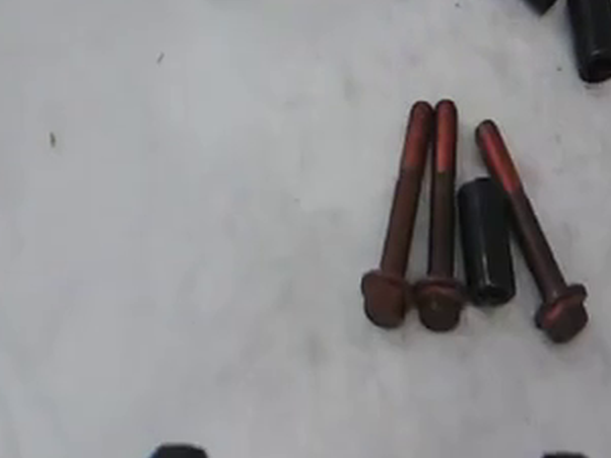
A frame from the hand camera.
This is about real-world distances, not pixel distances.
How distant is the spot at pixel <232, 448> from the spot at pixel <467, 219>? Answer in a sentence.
Measured point to point, the spot at pixel <467, 219> and the spot at pixel <232, 448> are 11.0 centimeters apart.
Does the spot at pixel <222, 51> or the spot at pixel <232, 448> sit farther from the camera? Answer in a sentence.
Given the spot at pixel <222, 51> and the spot at pixel <232, 448>, the farther one from the lens is the spot at pixel <222, 51>.
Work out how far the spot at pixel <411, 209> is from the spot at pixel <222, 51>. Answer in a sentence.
The distance separating the spot at pixel <411, 209> and the spot at pixel <222, 51> is roughly 10.2 centimeters.
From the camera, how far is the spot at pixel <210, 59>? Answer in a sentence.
The spot at pixel <210, 59> lies at roughly 38.5 centimeters from the camera.
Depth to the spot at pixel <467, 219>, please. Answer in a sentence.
From the look of it, the spot at pixel <467, 219> is 34.2 centimeters from the camera.
